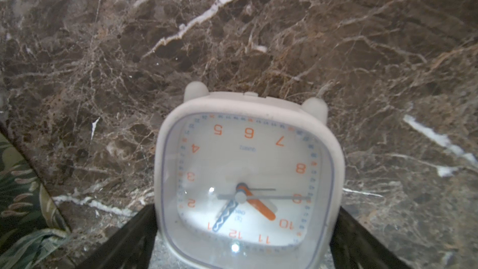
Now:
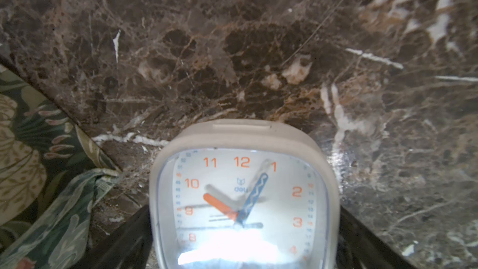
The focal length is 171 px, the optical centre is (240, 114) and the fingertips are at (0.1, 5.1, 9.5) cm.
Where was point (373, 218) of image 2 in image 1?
out of view
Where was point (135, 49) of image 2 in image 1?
[107, 132]
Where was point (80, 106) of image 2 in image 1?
[50, 168]
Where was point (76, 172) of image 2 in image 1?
[25, 232]
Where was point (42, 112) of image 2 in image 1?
[14, 171]
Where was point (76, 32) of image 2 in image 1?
[65, 113]
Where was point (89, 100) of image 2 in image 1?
[60, 164]
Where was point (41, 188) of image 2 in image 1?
out of view
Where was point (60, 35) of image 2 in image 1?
[52, 113]
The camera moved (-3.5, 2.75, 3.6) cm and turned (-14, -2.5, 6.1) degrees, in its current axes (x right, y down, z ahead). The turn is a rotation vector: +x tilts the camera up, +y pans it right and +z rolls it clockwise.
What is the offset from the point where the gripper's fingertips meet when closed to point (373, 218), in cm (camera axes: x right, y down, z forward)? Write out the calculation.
Match in image 1: out of view, so can't triangulate
Depth ≈ 11.9 cm
Right of the camera ≈ 9.3 cm
Down from the camera ≈ 6.7 cm
From the fingertips = (right, down, depth) - fingertips = (9.3, 6.7, 11.9) - (0.1, 5.1, 9.5) = (9.2, 1.6, 2.4) cm
Between the fingers? no
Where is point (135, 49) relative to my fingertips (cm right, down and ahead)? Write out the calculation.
Match in image 1: (107, 132)
Lens distortion: small, but non-square pixels can throw off triangulation
Depth ≈ 10.5 cm
Right of the camera ≈ -6.5 cm
Down from the camera ≈ -3.7 cm
From the fingertips = (right, down, depth) - fingertips = (-6.5, -3.7, 10.5) - (0.1, 5.1, 9.5) = (-6.6, -8.8, 1.0) cm
Between the fingers? no
